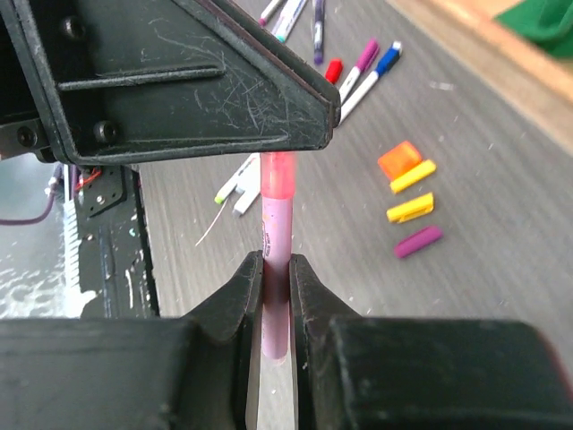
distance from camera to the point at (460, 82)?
34.4 centimeters

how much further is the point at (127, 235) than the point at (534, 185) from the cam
16.2 centimeters

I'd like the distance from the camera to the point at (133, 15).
9.8 centimeters

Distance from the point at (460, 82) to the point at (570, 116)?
10.8 centimeters

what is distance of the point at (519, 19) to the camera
32.2 centimeters

